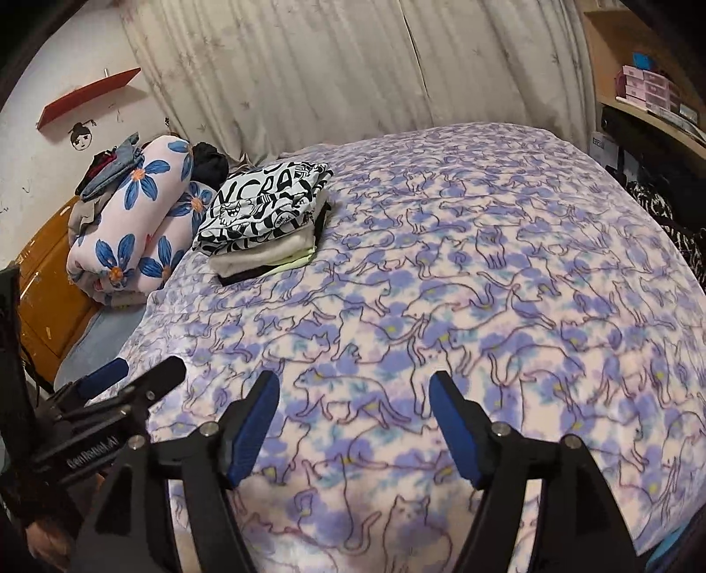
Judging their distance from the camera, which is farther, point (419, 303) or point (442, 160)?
point (442, 160)

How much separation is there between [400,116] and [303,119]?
1.593 feet

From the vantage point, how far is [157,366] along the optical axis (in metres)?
0.125

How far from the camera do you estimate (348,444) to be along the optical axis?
269 millimetres

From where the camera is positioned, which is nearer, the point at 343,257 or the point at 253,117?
the point at 343,257

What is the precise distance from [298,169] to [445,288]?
0.437m

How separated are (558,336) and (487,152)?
2.192 feet

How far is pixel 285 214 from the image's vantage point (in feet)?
1.570

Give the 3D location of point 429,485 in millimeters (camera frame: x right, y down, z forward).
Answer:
(74, 178, 212)

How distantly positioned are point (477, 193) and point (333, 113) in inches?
37.50

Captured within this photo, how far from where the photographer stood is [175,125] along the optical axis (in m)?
1.057

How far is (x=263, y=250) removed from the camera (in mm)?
543

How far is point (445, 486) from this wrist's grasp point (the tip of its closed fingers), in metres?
0.185

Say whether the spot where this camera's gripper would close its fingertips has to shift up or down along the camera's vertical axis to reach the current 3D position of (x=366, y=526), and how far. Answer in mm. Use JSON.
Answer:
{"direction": "down", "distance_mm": 174}

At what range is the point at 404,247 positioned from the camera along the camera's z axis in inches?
19.35

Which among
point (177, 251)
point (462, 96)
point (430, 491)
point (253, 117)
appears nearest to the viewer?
point (430, 491)

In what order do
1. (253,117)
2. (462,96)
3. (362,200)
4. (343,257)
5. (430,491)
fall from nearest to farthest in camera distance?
(430,491) < (343,257) < (362,200) < (462,96) < (253,117)

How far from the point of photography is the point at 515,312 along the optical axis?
33.3 centimetres

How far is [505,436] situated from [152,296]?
860 mm

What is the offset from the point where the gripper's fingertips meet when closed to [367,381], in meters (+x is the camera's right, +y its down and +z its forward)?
(0.016, 0.061, 0.197)

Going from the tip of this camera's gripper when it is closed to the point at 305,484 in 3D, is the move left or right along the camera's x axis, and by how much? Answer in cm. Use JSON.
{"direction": "left", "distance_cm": 5.2}

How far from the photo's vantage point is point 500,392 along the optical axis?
0.865ft

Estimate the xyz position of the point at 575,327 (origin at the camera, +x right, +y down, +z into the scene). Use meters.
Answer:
(0.306, 0.035, 0.280)

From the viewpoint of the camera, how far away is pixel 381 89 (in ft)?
3.223

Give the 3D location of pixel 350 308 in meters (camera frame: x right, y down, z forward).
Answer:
(-0.005, 0.010, 0.425)

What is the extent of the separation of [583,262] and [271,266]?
24.48 inches

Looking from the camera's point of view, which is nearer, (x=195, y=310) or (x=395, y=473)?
(x=395, y=473)
